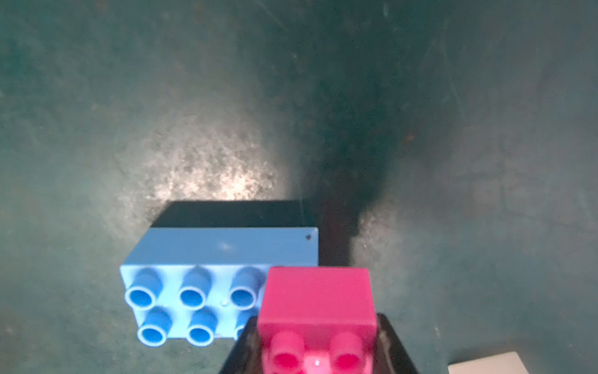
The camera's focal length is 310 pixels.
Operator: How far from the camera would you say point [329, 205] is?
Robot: 11.3 cm
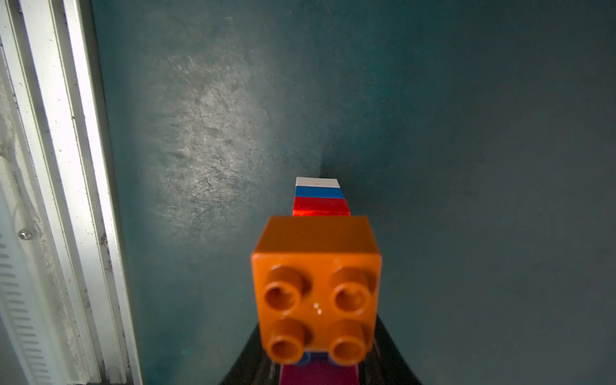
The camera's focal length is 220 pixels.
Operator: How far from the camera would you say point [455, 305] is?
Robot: 27.1 cm
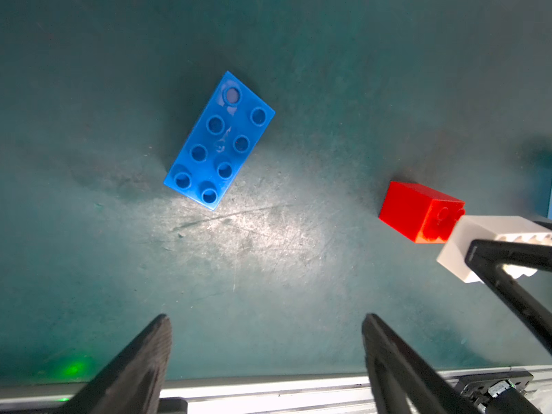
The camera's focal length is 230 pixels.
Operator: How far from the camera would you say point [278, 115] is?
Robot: 14.2 cm
